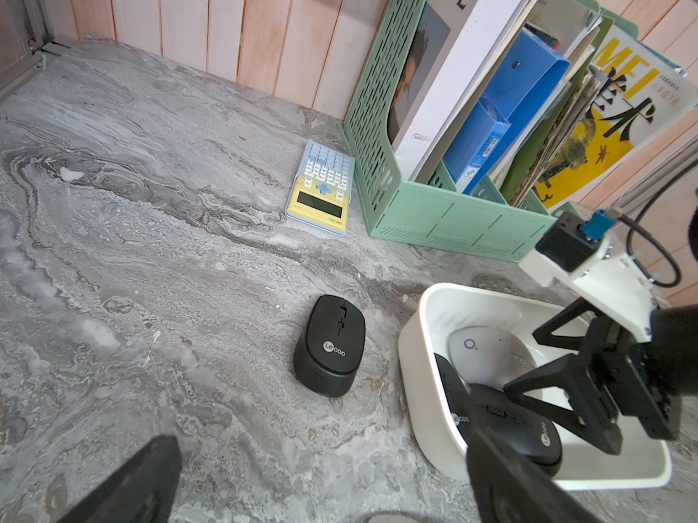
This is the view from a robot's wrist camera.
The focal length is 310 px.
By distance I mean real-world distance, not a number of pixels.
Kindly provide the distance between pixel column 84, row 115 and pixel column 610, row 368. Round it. About 55 cm apart.
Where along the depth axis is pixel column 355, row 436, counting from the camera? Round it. That's 25 cm.
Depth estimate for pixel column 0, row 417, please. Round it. The camera is 17 cm from pixel column 0, row 417.
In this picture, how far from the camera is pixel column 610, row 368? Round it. Pixel column 610, row 368 sits about 22 cm away.
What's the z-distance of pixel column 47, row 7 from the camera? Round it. About 42 cm from the camera.
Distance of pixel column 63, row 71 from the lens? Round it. Estimated at 37 cm.
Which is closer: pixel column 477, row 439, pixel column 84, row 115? It's pixel column 477, row 439.
